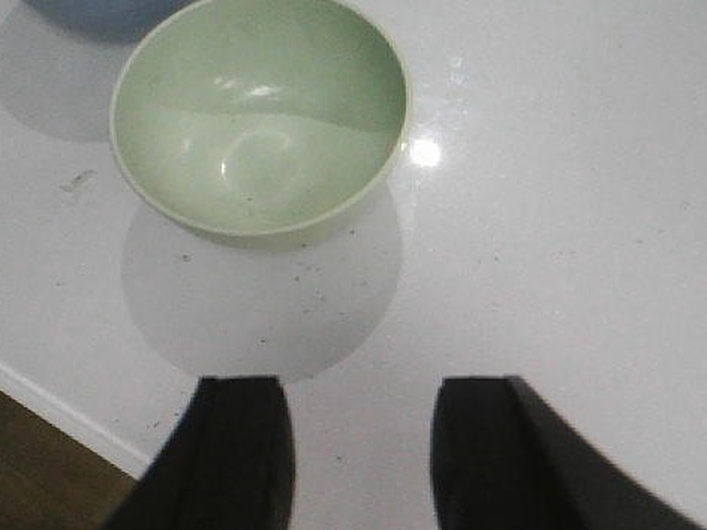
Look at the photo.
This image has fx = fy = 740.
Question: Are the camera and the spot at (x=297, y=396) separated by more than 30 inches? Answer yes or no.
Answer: no

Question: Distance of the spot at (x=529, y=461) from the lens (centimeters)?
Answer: roughly 9.4 centimeters

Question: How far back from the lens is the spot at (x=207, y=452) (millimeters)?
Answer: roughly 95 millimeters

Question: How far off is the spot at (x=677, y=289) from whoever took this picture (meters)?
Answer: roughly 0.345 meters

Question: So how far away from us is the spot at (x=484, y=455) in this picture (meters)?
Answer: roughly 0.095 meters

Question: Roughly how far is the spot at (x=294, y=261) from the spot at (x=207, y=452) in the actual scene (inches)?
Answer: roughly 10.4 inches

